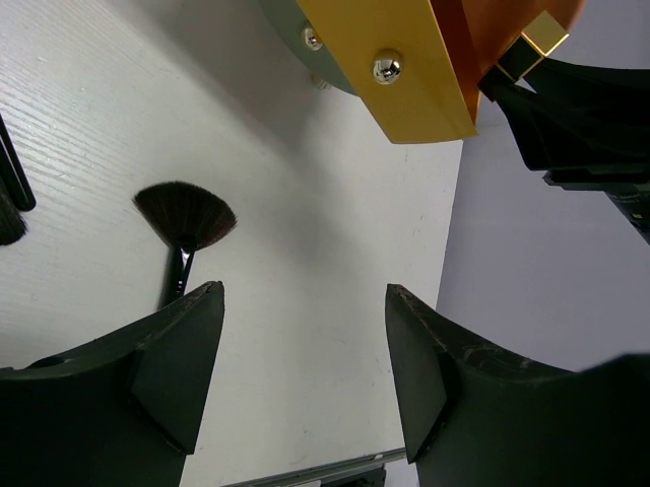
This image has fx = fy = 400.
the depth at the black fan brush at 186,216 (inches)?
~11.8 in
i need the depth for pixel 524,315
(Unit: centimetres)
~78.5 cm
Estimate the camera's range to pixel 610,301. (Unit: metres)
~0.718 m
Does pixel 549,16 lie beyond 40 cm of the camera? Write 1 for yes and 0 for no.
0
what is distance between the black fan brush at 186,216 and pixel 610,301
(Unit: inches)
~30.2 in
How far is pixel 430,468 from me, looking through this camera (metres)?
~0.090 m
